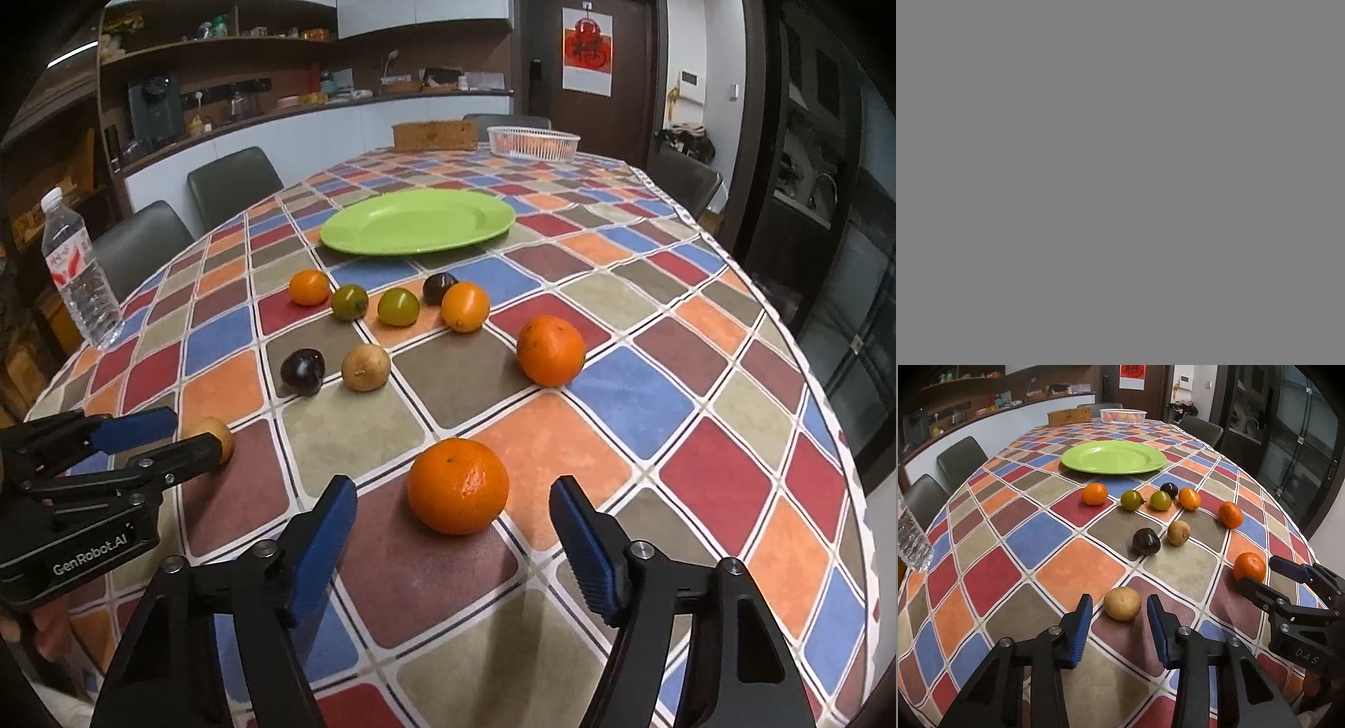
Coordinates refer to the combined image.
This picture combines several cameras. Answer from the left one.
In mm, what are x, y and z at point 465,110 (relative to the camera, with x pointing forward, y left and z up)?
(1491, -70, 1551)

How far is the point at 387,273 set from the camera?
0.952 ft

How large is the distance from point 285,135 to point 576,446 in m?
1.64

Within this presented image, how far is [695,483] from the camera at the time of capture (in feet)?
0.47

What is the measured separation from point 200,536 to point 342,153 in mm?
1992

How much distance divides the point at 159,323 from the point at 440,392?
0.34 m

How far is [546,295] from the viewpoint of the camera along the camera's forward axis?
261 millimetres

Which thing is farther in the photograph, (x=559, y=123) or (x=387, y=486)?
(x=559, y=123)

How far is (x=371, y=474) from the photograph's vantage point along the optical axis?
158 millimetres

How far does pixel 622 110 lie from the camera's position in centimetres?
154.4

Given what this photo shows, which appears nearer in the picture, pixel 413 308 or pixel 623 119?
pixel 413 308

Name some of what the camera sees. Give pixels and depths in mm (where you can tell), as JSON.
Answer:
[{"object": "water bottle", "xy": [81, 274]}, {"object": "dark plum", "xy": [303, 371], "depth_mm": 183}, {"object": "mandarin", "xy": [458, 485], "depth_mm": 120}, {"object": "white basket", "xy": [532, 142], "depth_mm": 709}, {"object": "tan fruit", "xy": [218, 431]}]

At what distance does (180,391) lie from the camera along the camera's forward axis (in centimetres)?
20.0

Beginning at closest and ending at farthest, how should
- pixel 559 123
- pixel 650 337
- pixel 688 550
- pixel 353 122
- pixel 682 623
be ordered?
pixel 682 623 → pixel 688 550 → pixel 650 337 → pixel 353 122 → pixel 559 123

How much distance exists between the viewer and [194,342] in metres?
0.24

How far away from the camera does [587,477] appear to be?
153 millimetres

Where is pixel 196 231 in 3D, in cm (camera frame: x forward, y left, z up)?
(82.1, 84.9, 51.0)

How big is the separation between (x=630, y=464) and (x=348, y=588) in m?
0.14
